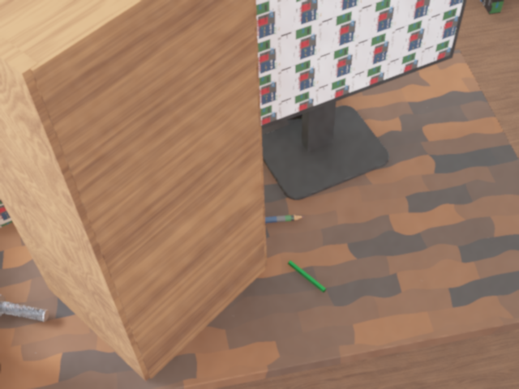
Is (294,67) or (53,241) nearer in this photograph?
(53,241)

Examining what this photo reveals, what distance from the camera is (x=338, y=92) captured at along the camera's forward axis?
1.251 meters

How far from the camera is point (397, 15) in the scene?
1.170m

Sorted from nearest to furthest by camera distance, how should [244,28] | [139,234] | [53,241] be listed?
1. [244,28]
2. [139,234]
3. [53,241]

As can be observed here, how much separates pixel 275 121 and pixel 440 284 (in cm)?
39.3

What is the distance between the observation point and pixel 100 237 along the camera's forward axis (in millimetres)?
791

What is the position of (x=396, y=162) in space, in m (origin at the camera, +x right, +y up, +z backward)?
(0.260, 0.061, -1.348)

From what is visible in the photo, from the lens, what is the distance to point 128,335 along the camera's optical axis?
977 millimetres

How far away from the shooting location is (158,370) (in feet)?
3.636

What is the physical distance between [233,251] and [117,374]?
267mm

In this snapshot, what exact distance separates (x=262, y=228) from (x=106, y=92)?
48.9cm

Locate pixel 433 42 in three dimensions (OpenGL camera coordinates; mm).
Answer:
(309, 270, -1265)

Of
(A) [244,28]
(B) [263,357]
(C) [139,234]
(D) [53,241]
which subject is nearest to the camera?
(A) [244,28]

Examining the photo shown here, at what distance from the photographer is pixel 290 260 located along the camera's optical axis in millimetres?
1216

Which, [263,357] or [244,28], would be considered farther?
[263,357]

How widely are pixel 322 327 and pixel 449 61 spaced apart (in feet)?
2.246

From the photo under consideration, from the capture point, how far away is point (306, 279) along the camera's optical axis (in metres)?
1.197

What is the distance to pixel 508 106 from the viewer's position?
248.5 centimetres

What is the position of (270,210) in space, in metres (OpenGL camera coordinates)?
(0.020, -0.029, -1.290)

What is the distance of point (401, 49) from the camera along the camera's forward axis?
48.80 inches

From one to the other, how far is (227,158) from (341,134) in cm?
51.6

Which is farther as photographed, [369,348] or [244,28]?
[369,348]

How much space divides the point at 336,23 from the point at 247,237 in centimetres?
36.5
